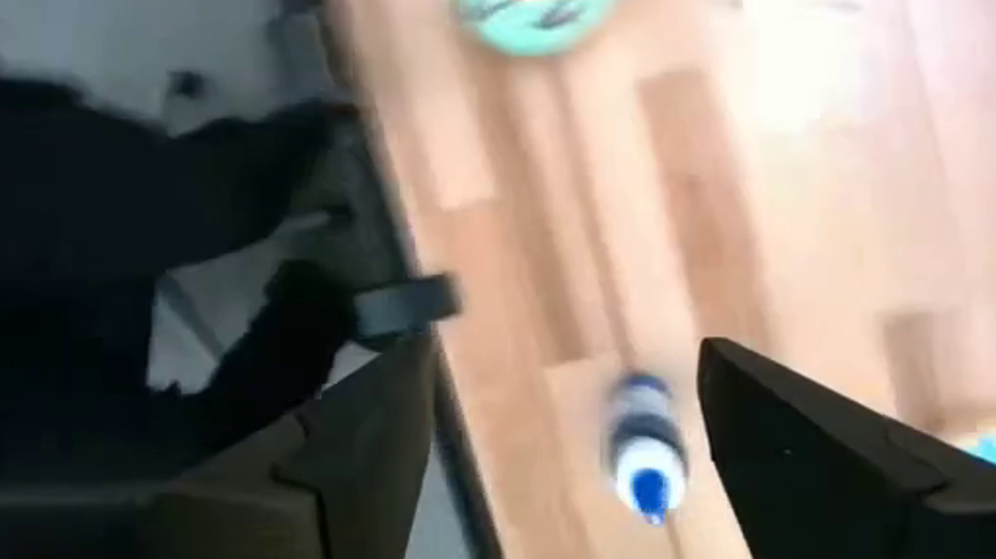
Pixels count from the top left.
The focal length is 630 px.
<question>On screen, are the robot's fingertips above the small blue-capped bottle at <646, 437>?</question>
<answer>yes</answer>
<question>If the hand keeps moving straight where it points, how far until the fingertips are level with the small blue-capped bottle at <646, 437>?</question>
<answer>13.7 cm</answer>
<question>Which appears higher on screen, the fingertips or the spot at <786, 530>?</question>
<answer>the fingertips</answer>
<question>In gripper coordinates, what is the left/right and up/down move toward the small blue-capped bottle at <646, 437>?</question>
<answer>right by 4.9 cm and down by 11.7 cm</answer>
